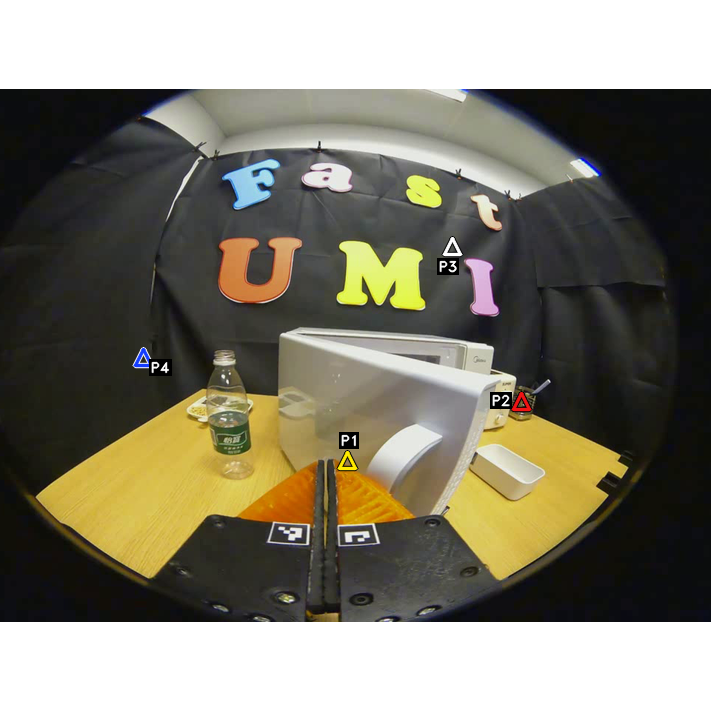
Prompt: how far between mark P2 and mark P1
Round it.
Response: 0.63m

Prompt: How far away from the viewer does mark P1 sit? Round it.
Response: 0.18m

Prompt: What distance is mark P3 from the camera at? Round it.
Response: 0.84m

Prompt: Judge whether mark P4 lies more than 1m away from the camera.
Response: No

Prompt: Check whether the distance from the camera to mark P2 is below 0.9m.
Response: Yes

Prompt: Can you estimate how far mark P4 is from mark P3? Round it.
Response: 1.26m

